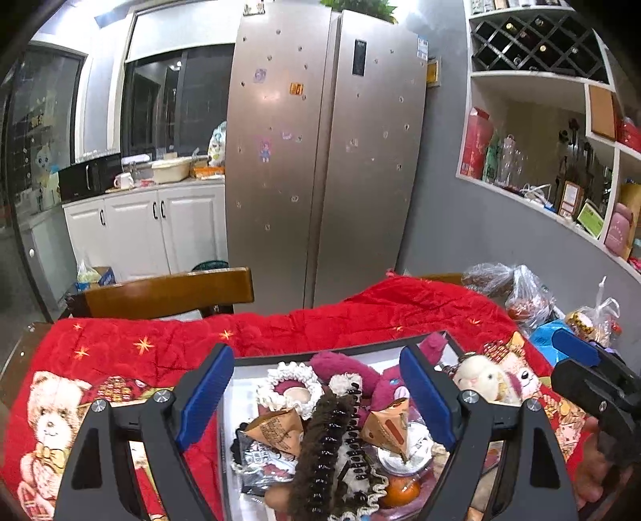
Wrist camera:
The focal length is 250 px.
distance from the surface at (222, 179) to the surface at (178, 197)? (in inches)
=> 11.4 in
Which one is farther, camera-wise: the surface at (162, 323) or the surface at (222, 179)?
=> the surface at (222, 179)
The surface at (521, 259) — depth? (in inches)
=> 24.8 in
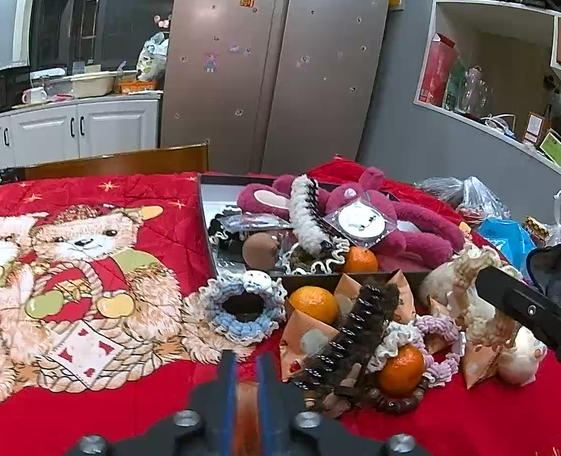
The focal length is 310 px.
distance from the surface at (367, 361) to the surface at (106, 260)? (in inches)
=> 9.9 in
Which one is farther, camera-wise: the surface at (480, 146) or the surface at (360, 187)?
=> the surface at (480, 146)
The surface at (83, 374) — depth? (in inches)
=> 6.1 in
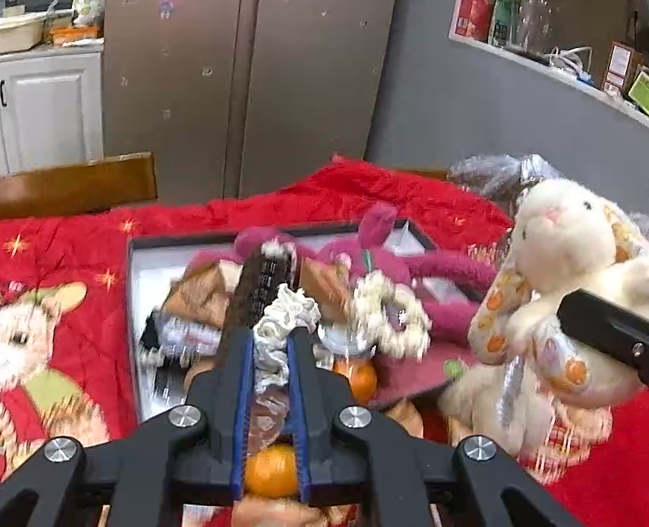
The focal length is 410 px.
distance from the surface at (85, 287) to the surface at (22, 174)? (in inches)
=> 11.6 in
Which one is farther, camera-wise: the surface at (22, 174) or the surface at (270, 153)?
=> the surface at (270, 153)
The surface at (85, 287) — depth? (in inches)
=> 13.0 in
